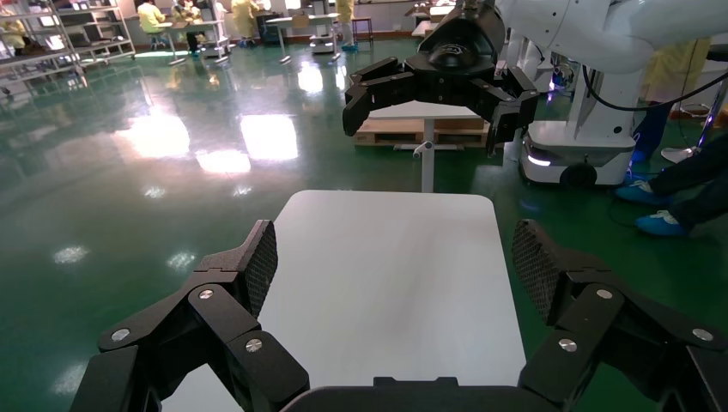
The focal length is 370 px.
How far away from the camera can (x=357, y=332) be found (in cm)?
61.5

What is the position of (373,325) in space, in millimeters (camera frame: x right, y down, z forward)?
(15, 193, 627)

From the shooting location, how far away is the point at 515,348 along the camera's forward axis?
58.5cm

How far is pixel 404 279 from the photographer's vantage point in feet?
2.309

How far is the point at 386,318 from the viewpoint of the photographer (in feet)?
2.093

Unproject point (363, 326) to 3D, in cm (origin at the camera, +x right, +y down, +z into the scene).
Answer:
(-0.2, 19.4, 62.5)

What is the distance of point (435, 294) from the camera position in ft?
2.207

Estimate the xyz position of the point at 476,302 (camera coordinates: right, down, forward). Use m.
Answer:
(0.197, 0.162, 0.658)

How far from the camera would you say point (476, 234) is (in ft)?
2.649

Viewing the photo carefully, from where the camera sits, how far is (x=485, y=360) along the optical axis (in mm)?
568

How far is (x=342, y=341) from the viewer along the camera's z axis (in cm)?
60.5

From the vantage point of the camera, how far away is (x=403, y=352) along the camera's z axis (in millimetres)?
586
